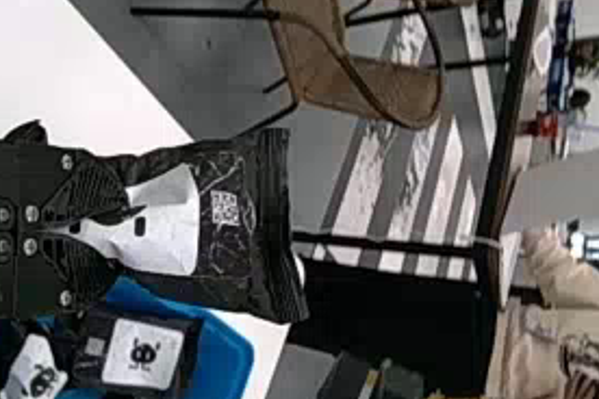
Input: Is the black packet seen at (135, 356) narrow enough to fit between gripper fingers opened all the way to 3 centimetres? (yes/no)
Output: No.
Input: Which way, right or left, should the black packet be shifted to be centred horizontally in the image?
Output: Right.
